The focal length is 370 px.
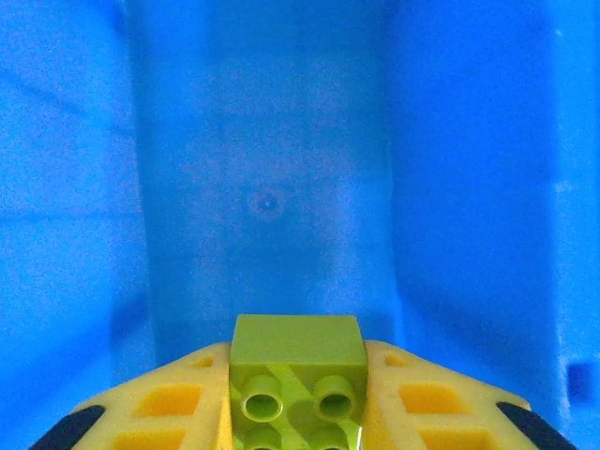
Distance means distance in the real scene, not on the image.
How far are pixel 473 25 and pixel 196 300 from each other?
161mm

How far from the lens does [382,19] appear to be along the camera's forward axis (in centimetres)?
18.2

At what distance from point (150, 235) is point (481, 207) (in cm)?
14.7

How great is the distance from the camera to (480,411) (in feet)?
0.197

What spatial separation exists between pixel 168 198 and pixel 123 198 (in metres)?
0.024

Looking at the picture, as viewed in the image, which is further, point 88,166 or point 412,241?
point 412,241

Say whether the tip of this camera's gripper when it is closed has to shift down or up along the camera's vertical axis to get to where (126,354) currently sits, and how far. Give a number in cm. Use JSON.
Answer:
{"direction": "down", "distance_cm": 1.9}

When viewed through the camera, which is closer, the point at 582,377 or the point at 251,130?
the point at 582,377

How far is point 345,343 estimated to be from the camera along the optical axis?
0.274ft

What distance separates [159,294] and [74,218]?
2.78 inches

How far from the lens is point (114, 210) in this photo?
153mm

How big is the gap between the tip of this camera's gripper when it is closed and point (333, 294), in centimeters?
9.7

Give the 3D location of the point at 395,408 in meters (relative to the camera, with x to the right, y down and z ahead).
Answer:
(0.017, 0.031, 0.062)

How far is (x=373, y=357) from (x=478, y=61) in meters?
0.092

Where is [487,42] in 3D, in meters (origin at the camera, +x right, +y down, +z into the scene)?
(0.055, -0.052, 0.104)

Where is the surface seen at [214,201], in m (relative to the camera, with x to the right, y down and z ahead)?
(-0.040, -0.012, 0.183)

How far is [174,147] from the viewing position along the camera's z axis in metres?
0.181

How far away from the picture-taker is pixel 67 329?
0.116 m

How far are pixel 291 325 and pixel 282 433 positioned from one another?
0.079 ft

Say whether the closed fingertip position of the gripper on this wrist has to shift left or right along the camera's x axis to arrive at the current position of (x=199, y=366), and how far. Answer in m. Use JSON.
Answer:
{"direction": "left", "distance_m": 0.021}

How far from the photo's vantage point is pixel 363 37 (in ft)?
0.598

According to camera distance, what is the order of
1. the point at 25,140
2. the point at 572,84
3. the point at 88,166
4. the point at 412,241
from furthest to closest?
the point at 412,241 > the point at 88,166 > the point at 25,140 > the point at 572,84

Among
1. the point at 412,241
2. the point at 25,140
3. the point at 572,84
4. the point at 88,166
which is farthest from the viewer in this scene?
the point at 412,241

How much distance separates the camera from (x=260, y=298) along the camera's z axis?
0.187 meters

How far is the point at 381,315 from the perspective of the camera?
190 mm

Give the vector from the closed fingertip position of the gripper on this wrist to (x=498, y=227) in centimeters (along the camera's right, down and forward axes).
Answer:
(5.7, -3.5, 1.1)

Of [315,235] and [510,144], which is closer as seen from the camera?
[510,144]
